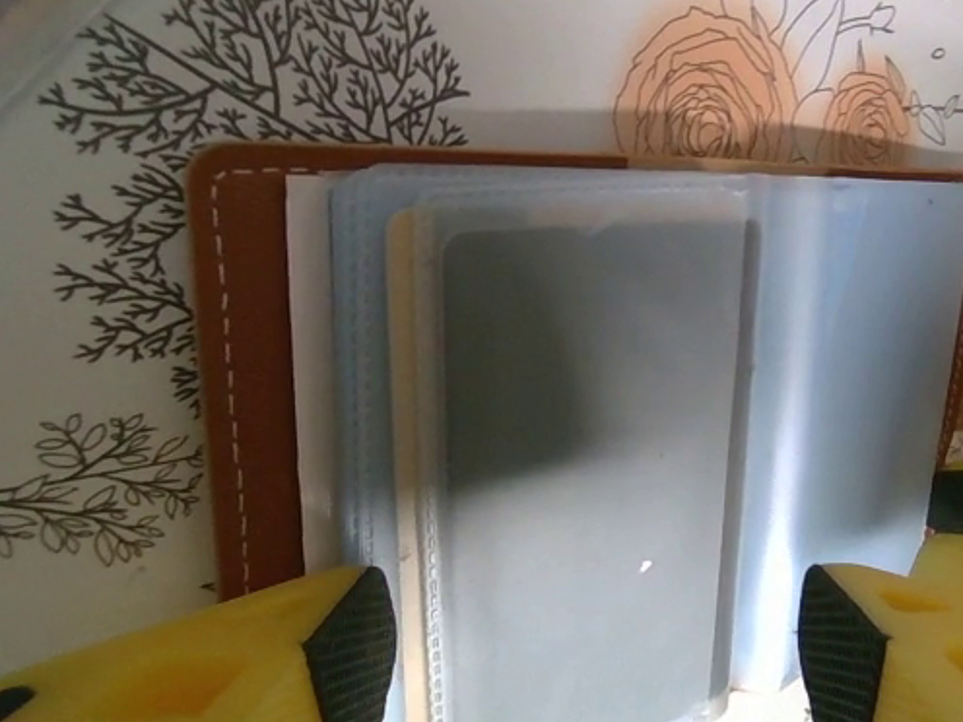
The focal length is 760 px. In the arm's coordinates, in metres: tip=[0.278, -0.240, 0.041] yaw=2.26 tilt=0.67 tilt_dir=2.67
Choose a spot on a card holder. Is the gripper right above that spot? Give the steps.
Card holder: pixel (255, 360)
Going straight down, the gripper lands at: (539, 558)
Error right in the picture ≈ -0.032 m
Error up in the picture ≈ 0.032 m
Picture right, in the arm's axes = (cos(yaw), sin(yaw)) = (cos(2.26), sin(2.26)) = (-0.636, 0.772)
Picture up, in the arm's axes = (-sin(yaw), cos(yaw)) = (-0.772, -0.636)
Move = error right * picture right + error up * picture up = -0.032 * (-0.636, 0.772) + 0.032 * (-0.772, -0.636) = (-0.004, -0.045) m
Goal = tip + move = (0.278, -0.240) + (-0.004, -0.045) = (0.274, -0.285) m
Length of the move = sqrt((-0.004)^2 + (-0.045)^2) = 0.045 m
Lined up (within 0.02 m)? 0.045 >= 0.02, so no
